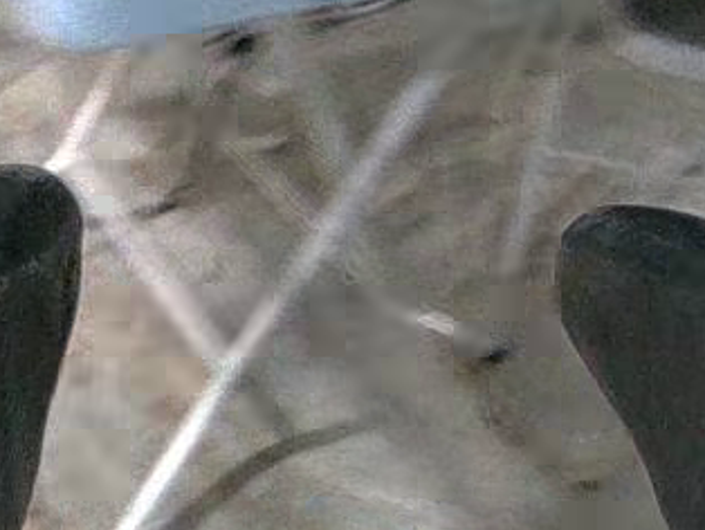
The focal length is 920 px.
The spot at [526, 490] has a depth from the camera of 41 inches.
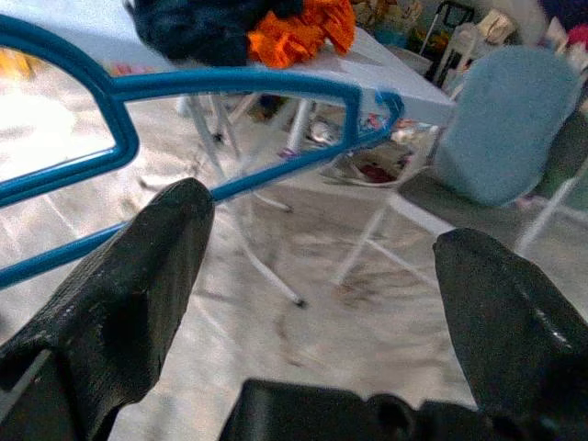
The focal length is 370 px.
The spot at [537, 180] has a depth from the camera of 41 inches.
